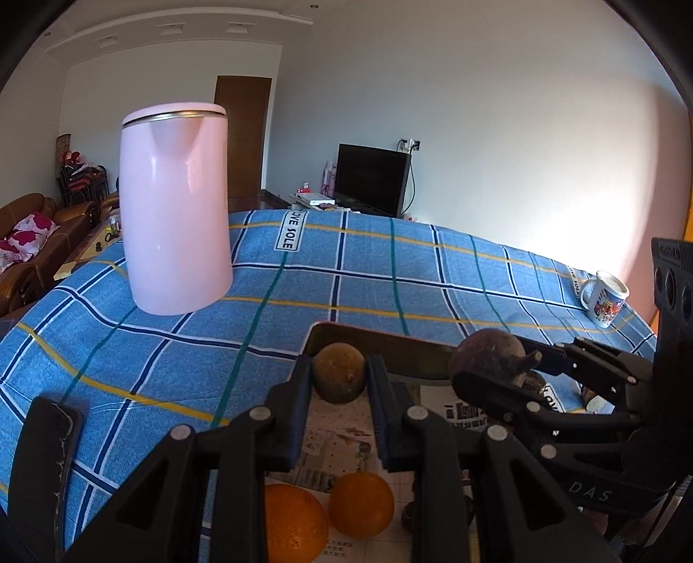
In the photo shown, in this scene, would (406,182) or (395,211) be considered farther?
(395,211)

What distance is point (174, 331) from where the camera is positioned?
0.735 ft

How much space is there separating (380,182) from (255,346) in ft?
5.492

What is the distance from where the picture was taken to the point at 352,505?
0.099 metres

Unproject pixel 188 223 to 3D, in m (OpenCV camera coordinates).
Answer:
(-0.146, -0.071, 0.220)

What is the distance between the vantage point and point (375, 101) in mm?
1678

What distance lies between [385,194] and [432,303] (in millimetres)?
1487

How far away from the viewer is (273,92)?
10.541ft

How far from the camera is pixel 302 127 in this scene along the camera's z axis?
2697 mm

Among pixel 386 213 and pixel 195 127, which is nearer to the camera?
pixel 195 127

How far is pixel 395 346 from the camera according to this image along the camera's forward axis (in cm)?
20.1

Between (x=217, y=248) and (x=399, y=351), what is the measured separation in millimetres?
214

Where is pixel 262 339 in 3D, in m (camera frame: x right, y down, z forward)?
(-0.071, 0.040, 0.236)

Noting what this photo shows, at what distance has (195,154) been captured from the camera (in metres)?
0.191

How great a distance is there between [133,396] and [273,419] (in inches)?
6.42

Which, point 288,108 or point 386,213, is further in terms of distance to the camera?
point 288,108

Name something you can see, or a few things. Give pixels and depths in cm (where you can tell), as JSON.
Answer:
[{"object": "round brownish-yellow fruit", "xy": [338, 378], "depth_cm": 10.5}, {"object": "printed mug", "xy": [606, 299]}, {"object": "tall pink kettle", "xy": [176, 208], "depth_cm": 20.4}, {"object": "shallow tin tray", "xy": [380, 342], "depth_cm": 20.1}, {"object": "blue checked tablecloth", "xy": [433, 276], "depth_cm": 37.7}]

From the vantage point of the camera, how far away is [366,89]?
1.714 metres
